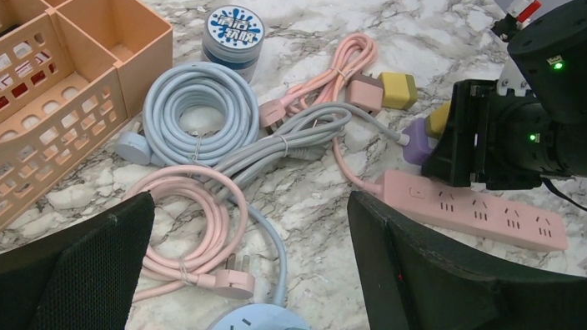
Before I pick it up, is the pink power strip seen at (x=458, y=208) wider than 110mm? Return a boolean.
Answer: False
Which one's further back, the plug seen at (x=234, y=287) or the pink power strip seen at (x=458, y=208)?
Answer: The pink power strip.
